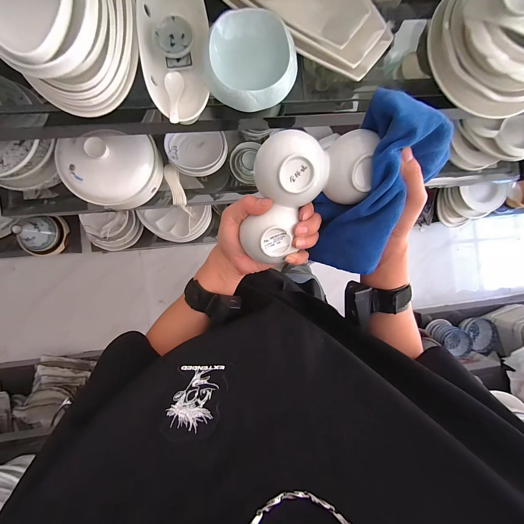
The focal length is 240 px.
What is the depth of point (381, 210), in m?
0.25
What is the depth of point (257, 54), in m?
0.46
